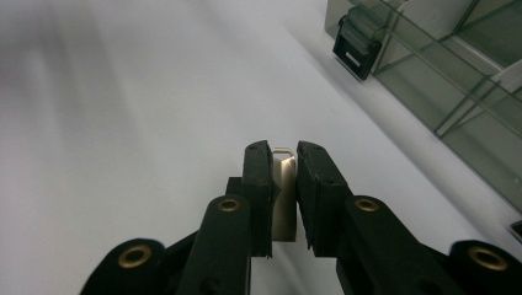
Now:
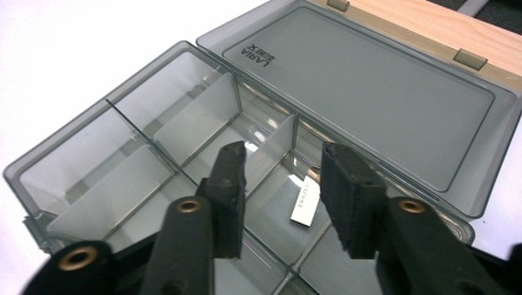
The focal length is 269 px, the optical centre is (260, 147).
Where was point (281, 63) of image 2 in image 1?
out of view
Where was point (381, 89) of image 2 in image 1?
out of view
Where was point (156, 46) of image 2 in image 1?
out of view
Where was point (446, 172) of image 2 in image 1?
out of view
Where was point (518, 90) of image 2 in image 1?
out of view
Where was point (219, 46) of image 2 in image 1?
out of view
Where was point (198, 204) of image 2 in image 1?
on the gripper
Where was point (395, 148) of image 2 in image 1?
out of view
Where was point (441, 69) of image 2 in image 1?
out of view
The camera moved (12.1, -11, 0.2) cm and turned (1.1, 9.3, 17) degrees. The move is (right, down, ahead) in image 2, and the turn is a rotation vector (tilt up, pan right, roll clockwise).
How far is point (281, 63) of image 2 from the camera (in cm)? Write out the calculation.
In image 1: out of view, so can't triangulate
Depth by eye ≈ 20.4 cm
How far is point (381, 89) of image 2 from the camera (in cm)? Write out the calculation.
In image 1: out of view, so can't triangulate
Depth by eye ≈ 19.5 cm
